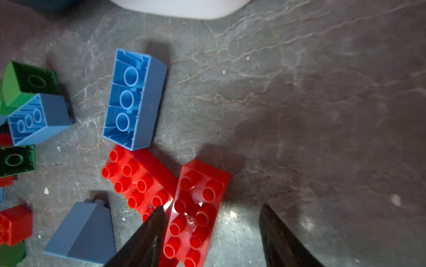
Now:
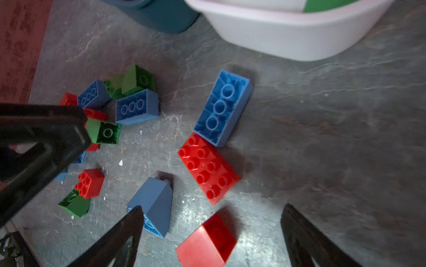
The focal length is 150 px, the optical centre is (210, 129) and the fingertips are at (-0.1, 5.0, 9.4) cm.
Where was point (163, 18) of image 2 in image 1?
out of view
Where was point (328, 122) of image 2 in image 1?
[255, 92]
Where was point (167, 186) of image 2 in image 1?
[98, 207]
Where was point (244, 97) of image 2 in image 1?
[153, 80]
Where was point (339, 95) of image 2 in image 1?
[261, 55]
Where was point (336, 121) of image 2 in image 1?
[262, 89]
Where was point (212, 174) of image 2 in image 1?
[138, 185]
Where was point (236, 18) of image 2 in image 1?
out of view
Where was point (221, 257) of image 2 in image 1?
out of view
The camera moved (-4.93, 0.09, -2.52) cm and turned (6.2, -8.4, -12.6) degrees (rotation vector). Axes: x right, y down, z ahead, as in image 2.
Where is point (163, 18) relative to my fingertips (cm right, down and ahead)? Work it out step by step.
Same point in image 1: out of view, so can't triangulate
Estimated depth ≈ 17.6 cm
Right of the camera ≈ -5.5 cm
Down from the camera ≈ -12.2 cm
From the fingertips = (right, down, depth) - fingertips = (-5.5, -12.2, 17.6) - (-0.1, 5.0, 9.4) = (-5.4, -17.2, 8.2) cm
Between the fingers? no
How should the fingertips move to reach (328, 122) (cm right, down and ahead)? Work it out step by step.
Same point in image 1: (255, 92)
Lens distortion: small
Without the rotation = (255, 92) rotated by (-6.2, 8.4, 12.6) degrees = (285, 121)
Shift in x = 285 - 328 = -43 px
Pixels from centre = 285 - 210 = 75 px
Depth = (focal length · move right - pixels from centre · move ahead) / shift = (150 · (-4.93) - 75 · (-2.52)) / (-43) = (-739.5 - (-189)) / (-43) = -550.5 / (-43) = 12.8 cm
Right of the camera = (x - centre x) · depth / focal length = (328 - 210) · 12.8 / 150 = 10.1 cm
Down from the camera = (y - centre y) · depth / focal length = (122 - 129) · 12.8 / 150 = -0.6 cm
From the fingertips = (right, down, depth) - fingertips = (10.1, -0.6, 12.8) - (-0.1, 5.0, 9.4) = (10.2, -5.6, 3.4) cm
Between the fingers? no
